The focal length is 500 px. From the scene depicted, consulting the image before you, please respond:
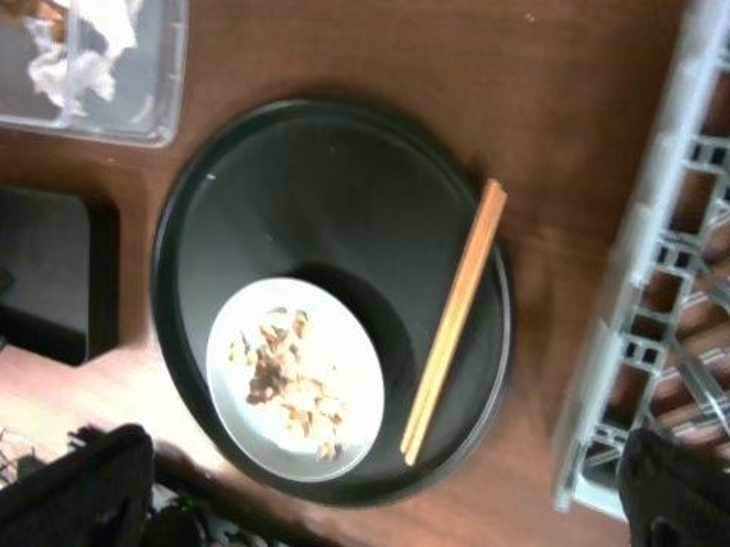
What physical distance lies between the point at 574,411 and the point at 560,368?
6.9 cm

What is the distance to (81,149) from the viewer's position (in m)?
0.560

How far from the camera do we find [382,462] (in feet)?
1.423

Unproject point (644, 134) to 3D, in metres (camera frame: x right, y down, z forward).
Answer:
(0.190, -0.094, 0.326)

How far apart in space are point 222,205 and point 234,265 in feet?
0.191

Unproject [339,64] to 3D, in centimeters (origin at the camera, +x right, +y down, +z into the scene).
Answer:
(-2.1, -17.6, 41.6)

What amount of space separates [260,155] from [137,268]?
0.202 m

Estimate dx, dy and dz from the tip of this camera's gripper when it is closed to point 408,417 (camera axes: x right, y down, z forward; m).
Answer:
(0.034, 0.088, 0.324)

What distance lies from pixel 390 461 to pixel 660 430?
0.705 ft

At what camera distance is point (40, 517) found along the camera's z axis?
67mm

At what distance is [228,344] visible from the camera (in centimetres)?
48.6

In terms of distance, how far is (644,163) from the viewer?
32.7 centimetres

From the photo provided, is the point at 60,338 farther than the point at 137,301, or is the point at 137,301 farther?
the point at 60,338

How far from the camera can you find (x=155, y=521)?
47.9 centimetres

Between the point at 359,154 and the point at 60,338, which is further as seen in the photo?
the point at 60,338

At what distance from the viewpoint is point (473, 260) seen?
0.359 meters

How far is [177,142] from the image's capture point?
1.642 ft

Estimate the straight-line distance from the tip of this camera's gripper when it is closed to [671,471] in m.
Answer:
0.049

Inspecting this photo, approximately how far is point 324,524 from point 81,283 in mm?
383

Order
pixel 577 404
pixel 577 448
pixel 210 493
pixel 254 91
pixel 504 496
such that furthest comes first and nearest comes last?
pixel 210 493 > pixel 254 91 > pixel 504 496 > pixel 577 404 > pixel 577 448

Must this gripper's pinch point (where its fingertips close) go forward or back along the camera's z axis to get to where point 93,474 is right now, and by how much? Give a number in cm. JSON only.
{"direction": "back", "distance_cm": 1.7}

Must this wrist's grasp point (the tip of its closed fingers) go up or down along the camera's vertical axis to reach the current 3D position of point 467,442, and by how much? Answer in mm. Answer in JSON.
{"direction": "down", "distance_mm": 99}

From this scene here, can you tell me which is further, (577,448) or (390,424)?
(390,424)

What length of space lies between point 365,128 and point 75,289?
0.405m

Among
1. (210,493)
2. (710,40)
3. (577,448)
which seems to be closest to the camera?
(710,40)

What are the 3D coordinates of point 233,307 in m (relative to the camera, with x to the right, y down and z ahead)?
(-0.122, 0.032, 0.465)

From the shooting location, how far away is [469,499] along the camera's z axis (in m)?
0.407
